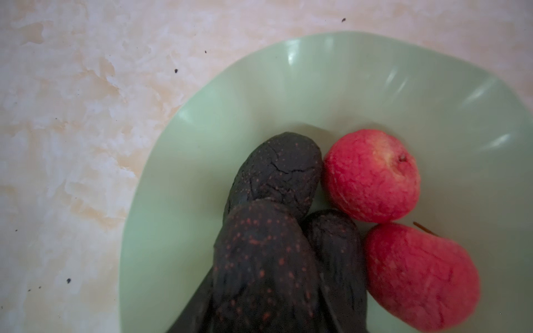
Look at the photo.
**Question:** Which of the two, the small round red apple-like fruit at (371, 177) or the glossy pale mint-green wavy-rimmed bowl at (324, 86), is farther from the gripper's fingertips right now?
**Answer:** the glossy pale mint-green wavy-rimmed bowl

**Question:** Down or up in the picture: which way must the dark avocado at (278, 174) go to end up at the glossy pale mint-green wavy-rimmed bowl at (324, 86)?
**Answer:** up

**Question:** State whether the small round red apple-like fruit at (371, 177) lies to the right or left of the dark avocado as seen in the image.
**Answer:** right

